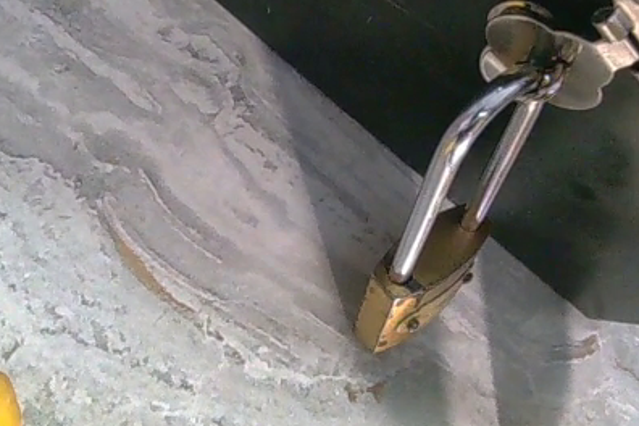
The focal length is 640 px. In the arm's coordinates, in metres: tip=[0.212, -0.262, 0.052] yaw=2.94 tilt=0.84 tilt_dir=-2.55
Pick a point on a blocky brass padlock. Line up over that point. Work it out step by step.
Blocky brass padlock: at (418, 286)
Spot straight below the gripper: (210, 365)
Offset right in the image: about 0.032 m
Offset up in the image: about 0.016 m
Image right, in the arm's axes = (cos(yaw), sin(yaw)) = (cos(2.94), sin(2.94)) = (-0.980, 0.200)
Image up, in the arm's axes = (-sin(yaw), cos(yaw)) = (-0.200, -0.980)
Move = offset right * image right + offset up * image up = 0.032 * (-0.980, 0.200) + 0.016 * (-0.200, -0.980) = (-0.035, -0.009) m
Target = tip + move = (0.212, -0.262) + (-0.035, -0.009) = (0.177, -0.271) m
Distance to move = sqrt((-0.035)^2 + (-0.009)^2) = 0.036 m
Lined up to begin with (within 0.02 m)? 0.036 >= 0.02, so no
